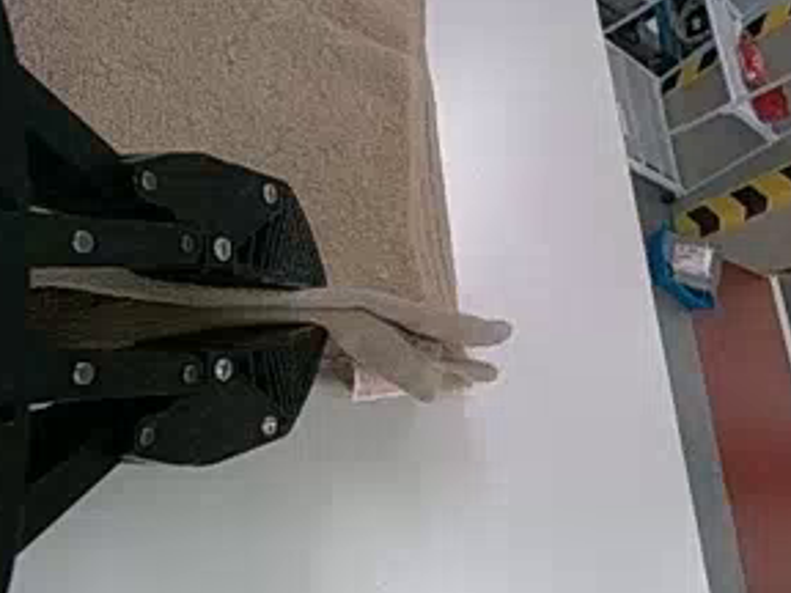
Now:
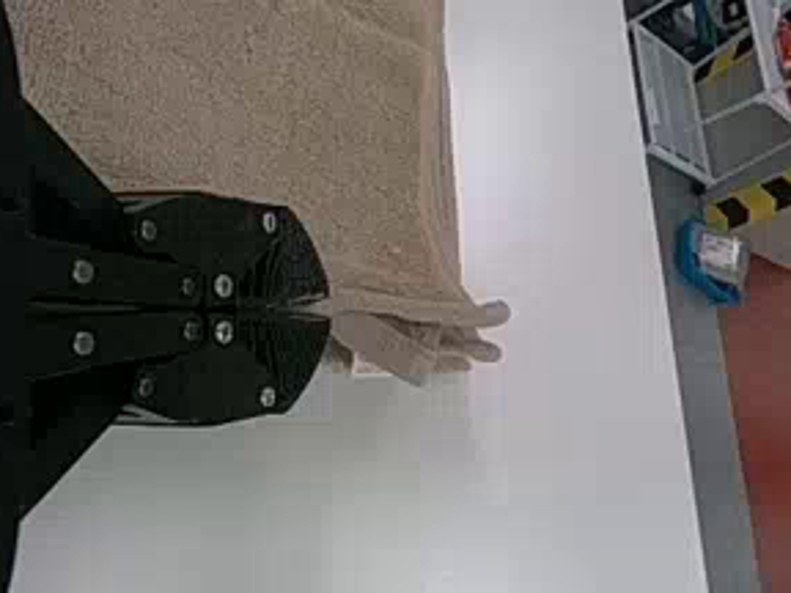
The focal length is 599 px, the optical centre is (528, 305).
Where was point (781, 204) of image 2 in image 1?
[750, 212]
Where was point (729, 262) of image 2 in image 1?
[702, 269]
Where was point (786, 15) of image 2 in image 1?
[748, 27]
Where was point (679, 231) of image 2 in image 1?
[652, 241]
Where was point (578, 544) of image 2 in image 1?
[579, 557]
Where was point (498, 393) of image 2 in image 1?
[492, 403]
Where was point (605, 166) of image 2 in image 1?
[588, 170]
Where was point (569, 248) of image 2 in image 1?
[557, 253]
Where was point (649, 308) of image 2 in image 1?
[638, 312]
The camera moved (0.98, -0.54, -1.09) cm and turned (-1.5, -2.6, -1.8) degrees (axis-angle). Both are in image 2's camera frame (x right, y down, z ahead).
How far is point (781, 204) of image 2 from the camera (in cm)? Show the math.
Match in image 1: (750, 212)
Lens distortion: small
Corrected for the turn = (750, 212) rotated by (1.5, 2.6, 1.8) degrees = (786, 202)
Shift in x = 786 − 781 = 5 px, too small to triangulate
Estimated depth ≈ 212.5 cm
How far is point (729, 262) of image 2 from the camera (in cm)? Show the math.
Match in image 1: (702, 269)
Lens distortion: small
Corrected for the turn = (702, 269) rotated by (1.5, 2.6, 1.8) degrees = (734, 259)
Shift in x = 734 − 729 = 5 px, too small to triangulate
Estimated depth ≈ 207.4 cm
